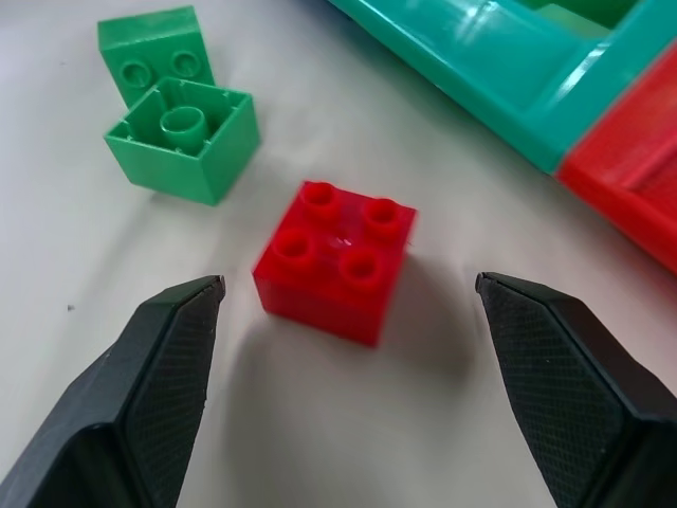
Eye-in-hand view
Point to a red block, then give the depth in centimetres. (335,259), 9.6 centimeters
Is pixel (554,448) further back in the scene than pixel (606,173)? No.
